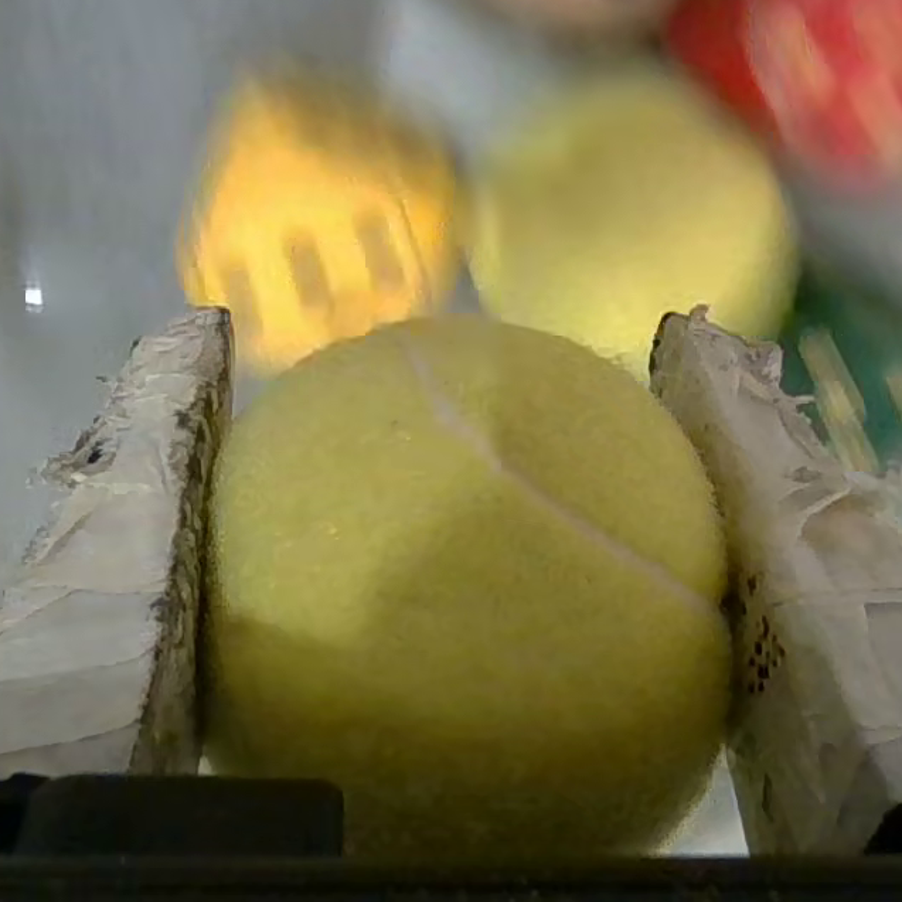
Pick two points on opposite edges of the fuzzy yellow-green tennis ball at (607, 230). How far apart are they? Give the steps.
Physical size ≈ 6.0 cm
Opposite edges: (471, 273), (775, 178)
Size in pixels = √((775 - 471)² + (273 - 178)²) = 318 px
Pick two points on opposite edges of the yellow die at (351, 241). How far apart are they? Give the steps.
Physical size ≈ 5.3 cm
Opposite edges: (198, 196), (456, 273)
Size in pixels = √((456 - 198)² + (273 - 196)²) = 269 px
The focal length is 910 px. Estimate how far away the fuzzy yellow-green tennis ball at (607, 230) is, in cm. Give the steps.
Depth = focal length × physical size / size in pixels = 910 × 6.0 / 318 = 17.2 cm
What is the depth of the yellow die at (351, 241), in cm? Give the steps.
Depth = focal length × physical size / size in pixels = 910 × 5.3 / 269 = 17.9 cm
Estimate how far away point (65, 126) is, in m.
0.216
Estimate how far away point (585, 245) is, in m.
0.171
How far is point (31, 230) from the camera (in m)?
0.231
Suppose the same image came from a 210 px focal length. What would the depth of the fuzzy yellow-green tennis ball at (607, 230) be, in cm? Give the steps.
Depth = focal length × physical size / size in pixels = 210 × 6.0 / 318 = 4.0 cm
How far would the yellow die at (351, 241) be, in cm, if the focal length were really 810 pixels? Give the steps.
Depth = focal length × physical size / size in pixels = 810 × 5.3 / 269 = 16.0 cm
